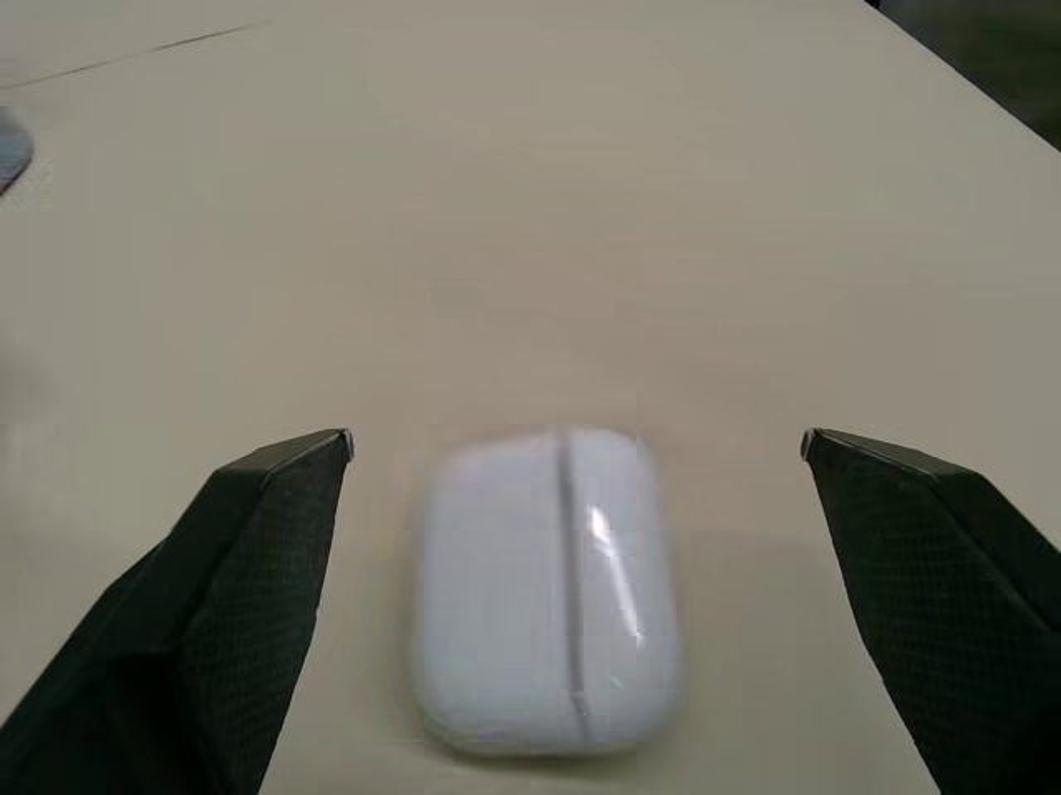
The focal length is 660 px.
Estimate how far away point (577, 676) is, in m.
0.090
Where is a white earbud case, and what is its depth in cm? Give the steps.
Location: (551, 590)
Edges: (548, 429), (548, 756)
Apparent span = 756 - 429 = 327 px
Real span: about 5.1 cm
Distance from the camera = focal length * real span / apparent span = 660 * 5.1 / 327 = 10.3 cm
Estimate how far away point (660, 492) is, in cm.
11.0
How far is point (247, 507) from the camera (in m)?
0.067
